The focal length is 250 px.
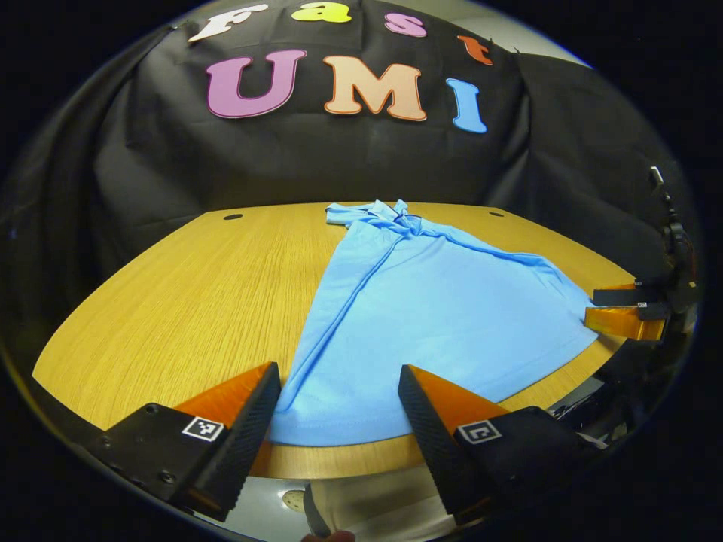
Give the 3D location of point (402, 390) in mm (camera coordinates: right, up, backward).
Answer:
(28, -89, -139)

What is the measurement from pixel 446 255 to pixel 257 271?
27.9 centimetres

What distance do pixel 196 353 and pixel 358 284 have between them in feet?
0.61

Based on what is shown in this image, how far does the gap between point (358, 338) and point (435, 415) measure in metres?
0.11

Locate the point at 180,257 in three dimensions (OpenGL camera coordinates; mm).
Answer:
(-312, 29, -331)

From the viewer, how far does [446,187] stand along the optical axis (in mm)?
784

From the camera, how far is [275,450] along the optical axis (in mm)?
96

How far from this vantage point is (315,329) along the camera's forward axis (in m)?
0.20

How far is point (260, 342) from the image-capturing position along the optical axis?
0.595 feet

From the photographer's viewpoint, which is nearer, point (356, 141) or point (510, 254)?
point (510, 254)

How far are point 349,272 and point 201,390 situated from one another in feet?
0.72

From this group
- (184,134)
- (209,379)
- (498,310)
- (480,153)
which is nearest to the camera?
(209,379)

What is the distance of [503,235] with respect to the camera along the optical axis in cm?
50.7

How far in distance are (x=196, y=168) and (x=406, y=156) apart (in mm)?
668

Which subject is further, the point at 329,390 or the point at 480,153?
the point at 480,153

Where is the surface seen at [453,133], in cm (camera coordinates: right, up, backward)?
(32.9, 54.5, -67.1)

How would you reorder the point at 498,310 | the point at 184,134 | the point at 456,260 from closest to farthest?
the point at 498,310, the point at 456,260, the point at 184,134

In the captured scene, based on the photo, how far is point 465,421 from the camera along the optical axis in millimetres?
79

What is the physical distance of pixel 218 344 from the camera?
6.78 inches

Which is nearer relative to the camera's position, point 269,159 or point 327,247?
point 327,247

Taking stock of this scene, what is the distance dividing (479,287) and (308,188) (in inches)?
23.75

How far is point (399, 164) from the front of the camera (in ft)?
2.31

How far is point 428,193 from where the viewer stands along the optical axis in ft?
2.58
